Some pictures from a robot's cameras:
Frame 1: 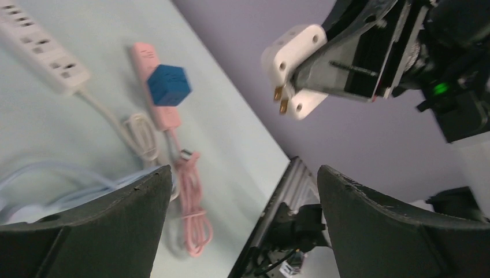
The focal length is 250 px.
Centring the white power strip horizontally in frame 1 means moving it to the right.
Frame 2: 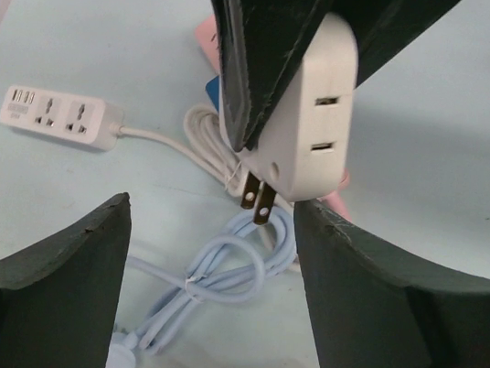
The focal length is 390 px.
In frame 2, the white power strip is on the left.
